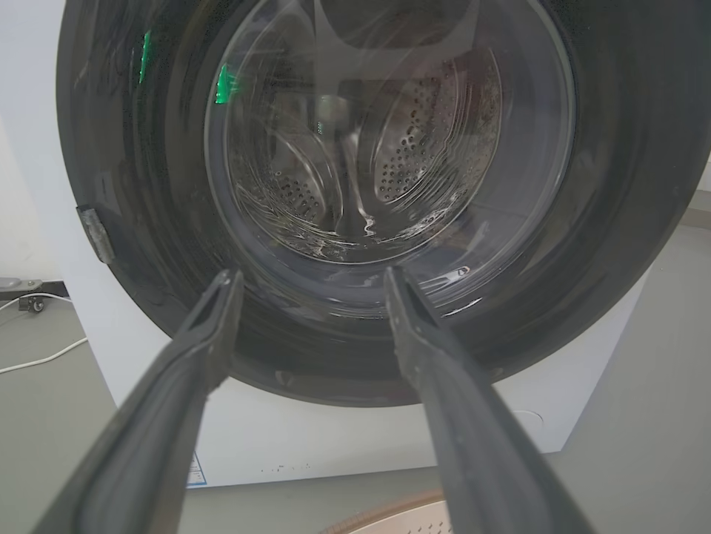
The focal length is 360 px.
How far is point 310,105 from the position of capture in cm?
31.9

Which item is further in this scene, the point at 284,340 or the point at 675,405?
the point at 675,405

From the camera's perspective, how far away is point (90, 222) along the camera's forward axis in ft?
0.85

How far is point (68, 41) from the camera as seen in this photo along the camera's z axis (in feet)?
0.68

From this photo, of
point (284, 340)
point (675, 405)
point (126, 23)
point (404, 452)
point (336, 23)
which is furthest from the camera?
point (675, 405)

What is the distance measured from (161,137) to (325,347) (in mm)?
243

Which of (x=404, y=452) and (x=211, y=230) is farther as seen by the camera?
(x=404, y=452)

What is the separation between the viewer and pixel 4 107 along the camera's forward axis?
238 millimetres

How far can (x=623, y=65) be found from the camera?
0.895ft

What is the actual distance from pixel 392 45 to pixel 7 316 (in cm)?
115.2

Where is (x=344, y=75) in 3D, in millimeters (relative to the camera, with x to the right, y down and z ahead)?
(-10, -164, 307)

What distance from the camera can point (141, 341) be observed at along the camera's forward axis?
0.36 metres

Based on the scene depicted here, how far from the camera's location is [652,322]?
0.90m

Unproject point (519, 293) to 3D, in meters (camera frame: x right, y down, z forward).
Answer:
(0.159, 0.026, 0.372)

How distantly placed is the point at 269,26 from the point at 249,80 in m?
0.04

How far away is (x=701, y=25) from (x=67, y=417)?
97.0cm

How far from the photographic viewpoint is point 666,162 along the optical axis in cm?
30.2

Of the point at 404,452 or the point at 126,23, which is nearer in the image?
the point at 126,23

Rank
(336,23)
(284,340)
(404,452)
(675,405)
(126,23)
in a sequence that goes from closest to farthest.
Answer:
(126,23) → (336,23) → (284,340) → (404,452) → (675,405)

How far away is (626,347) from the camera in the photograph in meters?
0.82

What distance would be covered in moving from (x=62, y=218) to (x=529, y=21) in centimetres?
40.9

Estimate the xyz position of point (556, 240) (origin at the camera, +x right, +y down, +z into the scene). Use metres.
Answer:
(0.184, -0.024, 0.351)

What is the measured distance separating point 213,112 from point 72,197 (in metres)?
0.14
